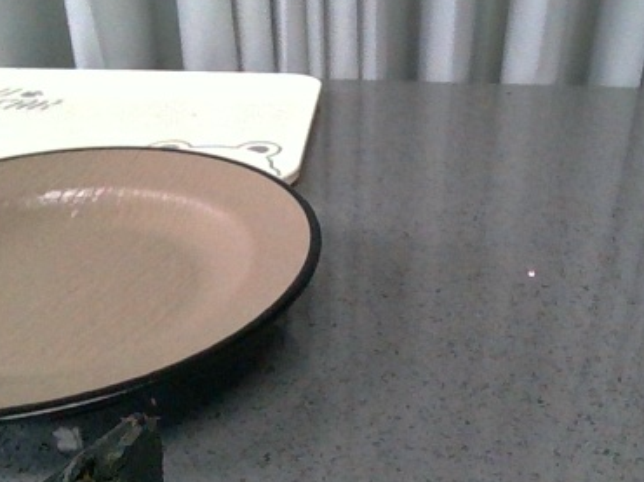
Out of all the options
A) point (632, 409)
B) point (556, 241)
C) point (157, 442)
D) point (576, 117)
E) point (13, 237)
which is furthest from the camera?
point (576, 117)

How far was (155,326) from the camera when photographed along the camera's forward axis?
0.984 feet

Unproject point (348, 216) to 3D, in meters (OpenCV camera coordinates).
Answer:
(0.017, -0.015, 0.435)

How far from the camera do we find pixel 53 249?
13.81 inches

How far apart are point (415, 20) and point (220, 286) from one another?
0.515 meters

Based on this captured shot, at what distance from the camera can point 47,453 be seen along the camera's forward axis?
25.6 cm

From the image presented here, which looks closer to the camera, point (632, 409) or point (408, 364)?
point (632, 409)

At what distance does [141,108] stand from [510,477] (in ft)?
1.624

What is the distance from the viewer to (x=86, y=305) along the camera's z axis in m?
0.316

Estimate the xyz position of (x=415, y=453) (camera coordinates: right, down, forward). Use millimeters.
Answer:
(34, 78, 249)

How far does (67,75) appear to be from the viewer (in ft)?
2.368

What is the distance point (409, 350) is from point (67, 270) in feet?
0.547

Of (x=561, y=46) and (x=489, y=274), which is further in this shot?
(x=561, y=46)

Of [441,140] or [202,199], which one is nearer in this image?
[202,199]

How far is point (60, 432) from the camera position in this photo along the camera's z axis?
0.869 feet

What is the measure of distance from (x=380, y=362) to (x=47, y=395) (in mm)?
140

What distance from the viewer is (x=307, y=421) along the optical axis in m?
0.267

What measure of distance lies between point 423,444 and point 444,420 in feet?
0.056

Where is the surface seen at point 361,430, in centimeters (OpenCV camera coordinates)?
(1.5, 7.3, 26.1)

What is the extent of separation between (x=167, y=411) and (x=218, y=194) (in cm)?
12.5

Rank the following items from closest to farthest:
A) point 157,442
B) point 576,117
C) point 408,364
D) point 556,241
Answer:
1. point 157,442
2. point 408,364
3. point 556,241
4. point 576,117

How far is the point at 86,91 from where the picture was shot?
0.680 meters

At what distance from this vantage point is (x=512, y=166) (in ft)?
1.674
